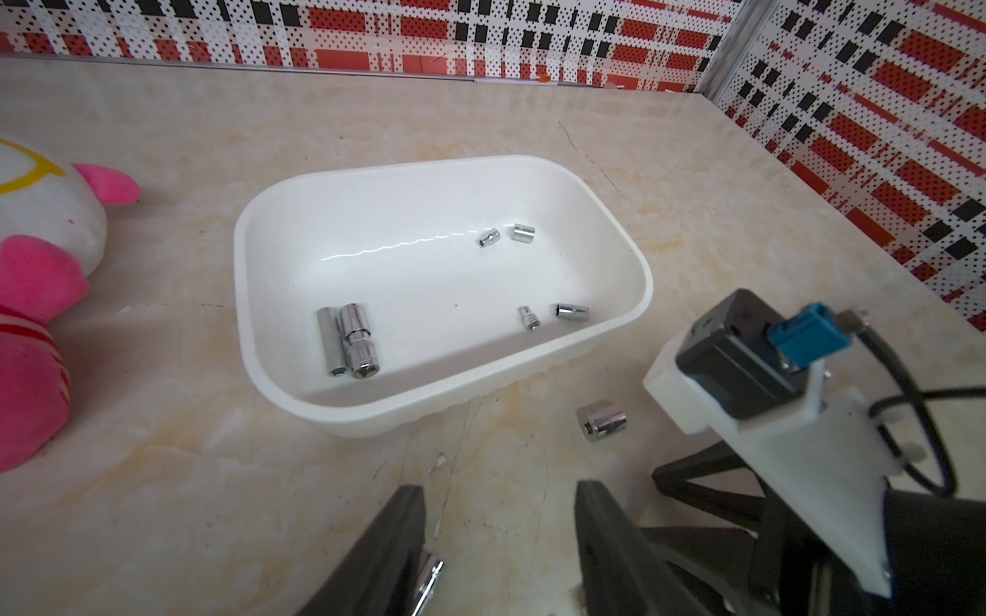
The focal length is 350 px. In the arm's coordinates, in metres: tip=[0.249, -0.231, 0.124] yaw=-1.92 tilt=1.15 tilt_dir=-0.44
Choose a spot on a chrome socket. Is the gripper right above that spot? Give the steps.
Chrome socket: pixel (566, 311)
Where the gripper would land: (455, 547)
Offset right in the picture ≈ 0.079 m
Offset up in the picture ≈ 0.151 m
Picture right, in the arm's axes = (cos(yaw), sin(yaw)) = (cos(-1.92), sin(-1.92)) = (-0.342, -0.940)
Picture up, in the arm's axes = (-sin(yaw), cos(yaw)) = (0.940, -0.342)
Move = offset right * picture right + offset up * picture up = 0.079 * (-0.342, -0.940) + 0.151 * (0.940, -0.342) = (0.115, -0.126) m
New position = tip + move = (0.249, -0.231) + (0.115, -0.126) = (0.364, -0.357) m
Distance to move = sqrt(0.115^2 + (-0.126)^2) = 0.171 m
Lined up (within 0.02 m)? 0.171 >= 0.02, so no
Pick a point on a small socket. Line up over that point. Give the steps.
Small socket: pixel (529, 317)
Where the gripper would land: (455, 547)
Offset right in the picture ≈ 0.049 m
Offset up in the picture ≈ 0.144 m
Picture right, in the arm's axes = (cos(yaw), sin(yaw)) = (cos(-1.92), sin(-1.92)) = (-0.342, -0.940)
Picture up, in the arm's axes = (-sin(yaw), cos(yaw)) = (0.940, -0.342)
Move = offset right * picture right + offset up * picture up = 0.049 * (-0.342, -0.940) + 0.144 * (0.940, -0.342) = (0.119, -0.095) m
New position = tip + move = (0.249, -0.231) + (0.119, -0.095) = (0.368, -0.326) m
Distance to move = sqrt(0.119^2 + (-0.095)^2) = 0.152 m
Lined up already (within 0.02 m)? 0.152 >= 0.02, so no
